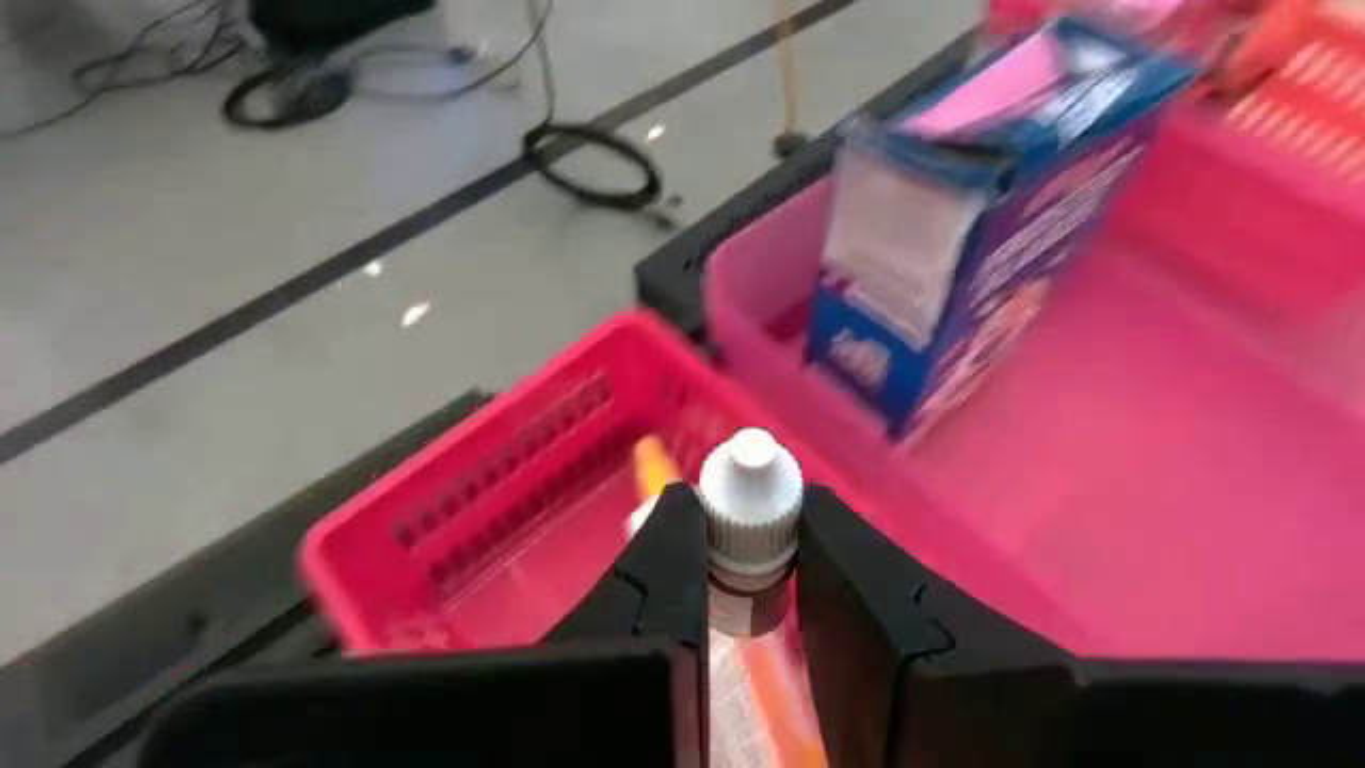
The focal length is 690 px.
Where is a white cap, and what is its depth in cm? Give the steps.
Location: (751, 483)
Edge pixels: (750, 429), (750, 577)
Size in the image = 577 - 429 = 148 px
Actual size: about 2.0 cm
Depth = focal length * actual size / size in the image = 690 * 2.0 / 148 = 9.3 cm
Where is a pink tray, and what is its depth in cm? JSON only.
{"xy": [1144, 461], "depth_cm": 23.7}
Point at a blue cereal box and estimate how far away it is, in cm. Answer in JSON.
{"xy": [977, 180], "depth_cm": 13.8}
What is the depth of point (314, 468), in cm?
118.3
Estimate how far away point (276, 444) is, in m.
1.212
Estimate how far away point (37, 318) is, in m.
1.392
